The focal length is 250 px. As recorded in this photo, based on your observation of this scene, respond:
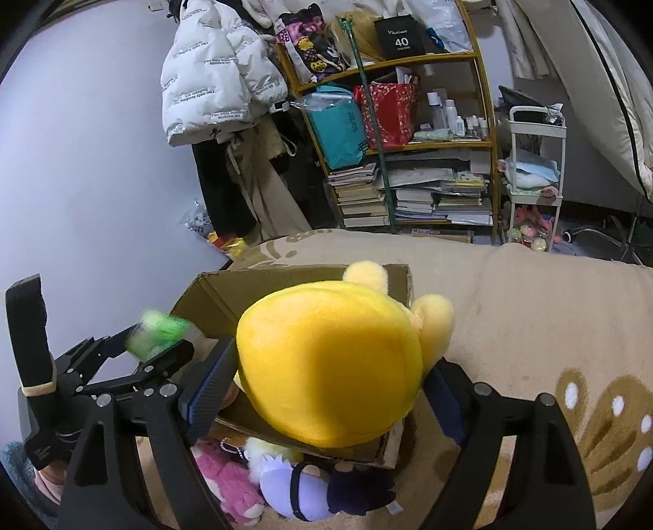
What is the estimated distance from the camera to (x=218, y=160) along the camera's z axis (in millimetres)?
871

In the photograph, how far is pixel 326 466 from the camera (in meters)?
0.153

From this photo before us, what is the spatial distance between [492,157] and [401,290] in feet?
2.747

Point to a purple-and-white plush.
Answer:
(294,489)

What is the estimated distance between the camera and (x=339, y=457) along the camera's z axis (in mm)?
103

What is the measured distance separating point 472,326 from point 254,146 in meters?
0.993

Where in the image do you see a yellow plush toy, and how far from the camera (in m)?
(331, 367), 0.083 m

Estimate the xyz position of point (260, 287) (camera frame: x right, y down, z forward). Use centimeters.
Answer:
(-7.0, 1.8, 26.3)

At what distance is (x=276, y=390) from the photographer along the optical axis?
3.50 inches

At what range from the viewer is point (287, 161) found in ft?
3.383

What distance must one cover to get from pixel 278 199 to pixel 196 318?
2.811 feet

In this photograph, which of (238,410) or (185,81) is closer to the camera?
(238,410)

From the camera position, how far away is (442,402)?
74 mm

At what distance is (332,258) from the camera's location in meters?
0.432

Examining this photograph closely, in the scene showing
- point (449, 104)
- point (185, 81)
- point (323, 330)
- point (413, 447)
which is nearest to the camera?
point (323, 330)

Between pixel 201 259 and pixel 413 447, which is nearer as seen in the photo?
pixel 413 447

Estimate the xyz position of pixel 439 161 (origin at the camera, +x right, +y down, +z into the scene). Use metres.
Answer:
(0.444, -0.427, 0.847)

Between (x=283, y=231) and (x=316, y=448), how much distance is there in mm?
1097

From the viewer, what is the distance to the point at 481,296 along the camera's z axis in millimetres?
269
